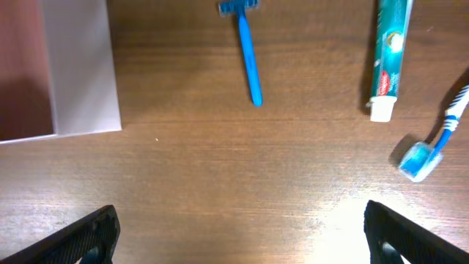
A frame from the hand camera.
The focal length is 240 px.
### Drag the green toothpaste tube horizontally toward the nearest side edge of the frame. Which of its sides is at the front, right or left?
right

### Would you be wrong to say the green toothpaste tube is in neither the centre nor the left of the picture?
no

